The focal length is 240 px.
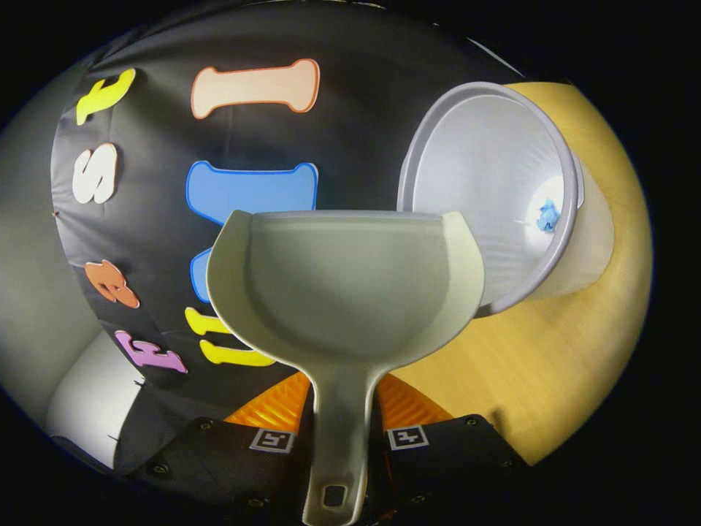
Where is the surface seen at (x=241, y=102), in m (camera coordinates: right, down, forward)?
(-0.270, -0.459, 0.405)

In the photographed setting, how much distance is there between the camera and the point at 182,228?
1.661 ft

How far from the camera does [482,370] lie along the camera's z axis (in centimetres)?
35.2

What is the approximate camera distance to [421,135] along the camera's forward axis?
0.259 m

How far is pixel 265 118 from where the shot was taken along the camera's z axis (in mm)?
439

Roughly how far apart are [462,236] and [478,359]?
35.5 centimetres

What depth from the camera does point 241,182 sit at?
491 millimetres

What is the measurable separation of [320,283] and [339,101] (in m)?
0.541

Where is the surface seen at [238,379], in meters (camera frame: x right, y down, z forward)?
(-0.431, 0.506, 0.721)

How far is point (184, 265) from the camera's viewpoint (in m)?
0.529

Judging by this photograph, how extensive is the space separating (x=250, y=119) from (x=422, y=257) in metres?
0.561

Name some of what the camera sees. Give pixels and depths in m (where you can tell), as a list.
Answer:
- white garbage bin (488,167)
- pale dustpan (346,286): 0.161 m

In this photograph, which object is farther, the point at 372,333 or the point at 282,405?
the point at 372,333

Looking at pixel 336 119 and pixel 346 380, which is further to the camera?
pixel 336 119

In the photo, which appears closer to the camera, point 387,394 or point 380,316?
point 387,394

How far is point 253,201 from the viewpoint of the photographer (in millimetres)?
511

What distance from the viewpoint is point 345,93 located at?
43.3 centimetres

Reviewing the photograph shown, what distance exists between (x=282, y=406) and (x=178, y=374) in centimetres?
106.5
